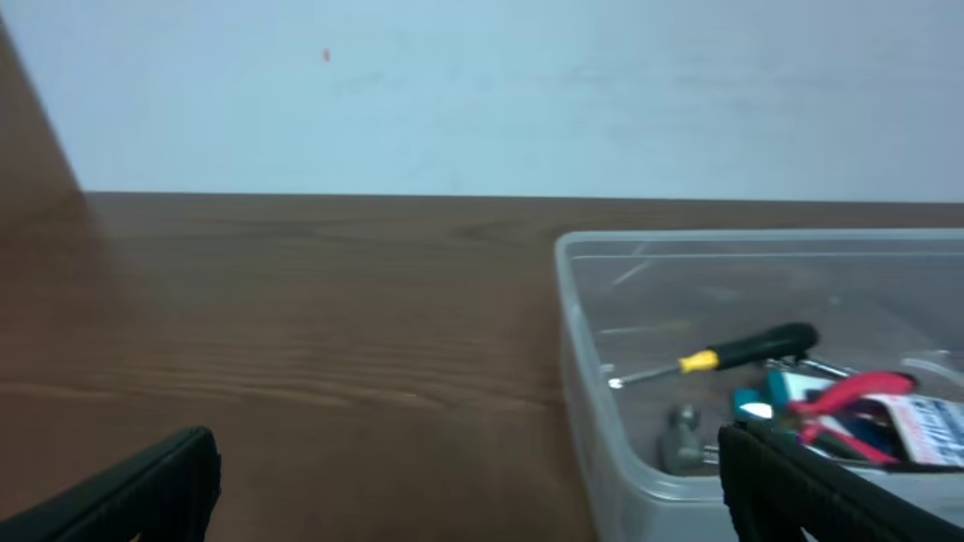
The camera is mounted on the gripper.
Q1. how much distance between gripper fingers and the black-handled screwdriver
(in cm)
A1. ~31.5 centimeters

Q2. Could you estimate how far the container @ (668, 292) is from the fingertips of the gripper? (in cm)
A2. ~28.5 centimeters

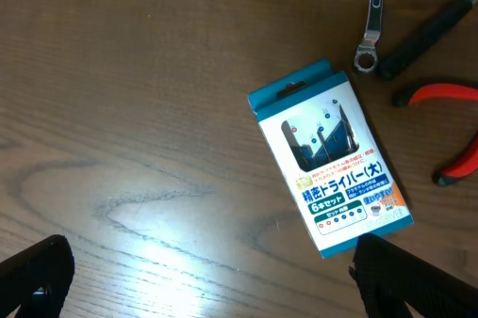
Q3. how much distance between gripper fingers and the black-handled screwdriver
(in cm)
A3. ~25.8 centimeters

Q4. Could you estimate how far the silver wrench is from the fingertips of the gripper? (in cm)
A4. ~23.3 centimeters

